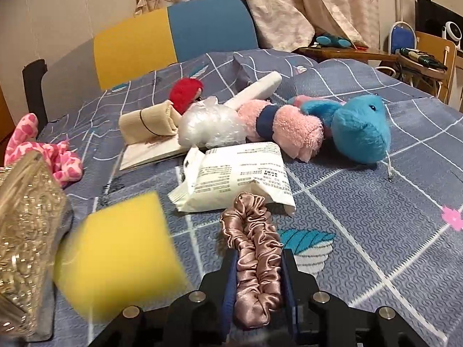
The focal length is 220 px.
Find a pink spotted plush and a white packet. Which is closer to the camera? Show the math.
Pink spotted plush: at (70, 162), depth ≈ 23.6 cm
White packet: at (218, 175), depth ≈ 17.9 cm
Compare the depths: 17.9 < 23.6
Closer: white packet
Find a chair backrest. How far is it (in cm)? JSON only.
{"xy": [145, 43], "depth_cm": 68.6}
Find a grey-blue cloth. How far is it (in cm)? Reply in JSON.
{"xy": [430, 244], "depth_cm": 13.0}
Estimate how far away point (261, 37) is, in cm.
83.1
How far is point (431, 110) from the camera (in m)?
0.311
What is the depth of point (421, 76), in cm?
109.5
